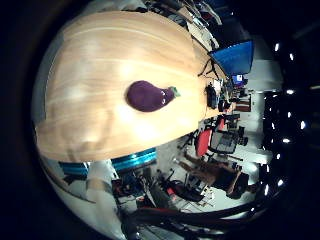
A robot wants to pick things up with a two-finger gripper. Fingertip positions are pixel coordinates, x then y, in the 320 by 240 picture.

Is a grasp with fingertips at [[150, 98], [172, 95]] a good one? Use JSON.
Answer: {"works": false, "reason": "too_narrow"}

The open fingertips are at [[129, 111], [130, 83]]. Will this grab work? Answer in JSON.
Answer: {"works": false, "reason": "slips"}

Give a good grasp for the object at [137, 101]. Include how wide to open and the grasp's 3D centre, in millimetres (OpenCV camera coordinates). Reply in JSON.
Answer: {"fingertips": [[161, 85], [162, 110]], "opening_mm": 86, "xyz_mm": [-21, -38, 253]}

